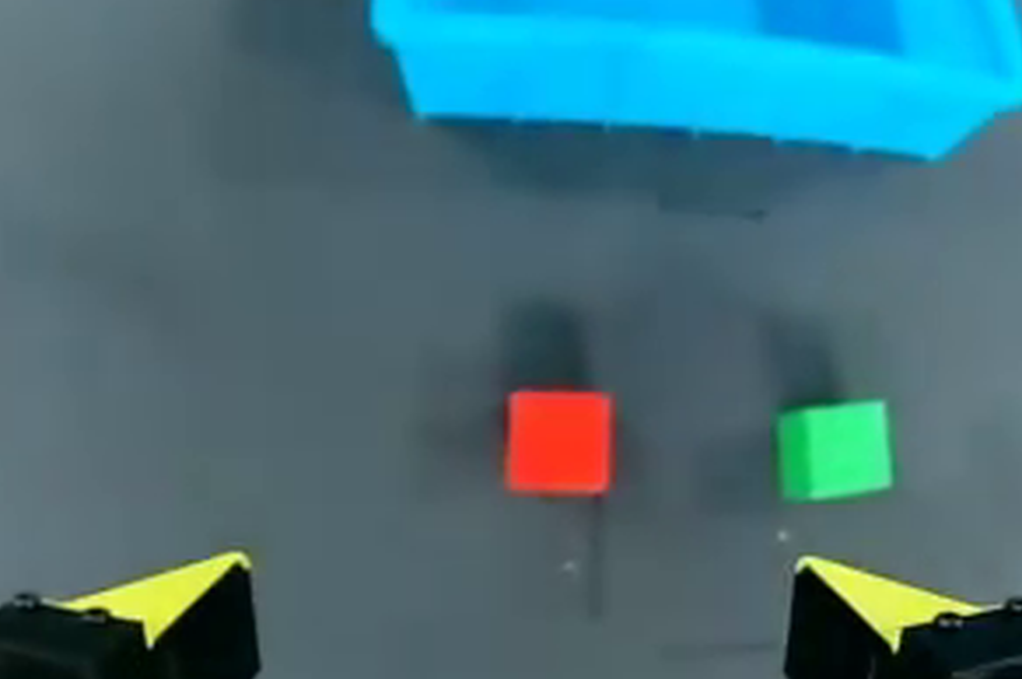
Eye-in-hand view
[request] Find any box and give the pixel.
[reply] (698, 89)
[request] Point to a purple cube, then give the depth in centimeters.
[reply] I can't see the purple cube here.
[request] Locate the green cube and estimate the distance from the camera (centimeters).
[reply] (838, 449), 22.6 cm
